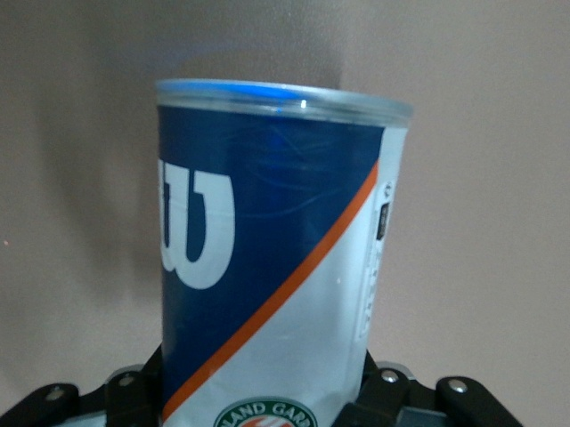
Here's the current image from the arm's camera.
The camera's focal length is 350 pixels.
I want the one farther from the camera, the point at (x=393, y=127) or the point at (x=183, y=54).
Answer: The point at (x=183, y=54).
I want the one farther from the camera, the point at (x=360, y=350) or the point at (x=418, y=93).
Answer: The point at (x=418, y=93).
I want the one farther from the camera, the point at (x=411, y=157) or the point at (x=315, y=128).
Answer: The point at (x=411, y=157).
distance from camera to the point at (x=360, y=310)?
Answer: 10.7 centimetres.
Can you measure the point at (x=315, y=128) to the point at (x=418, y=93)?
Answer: 10.6 centimetres.
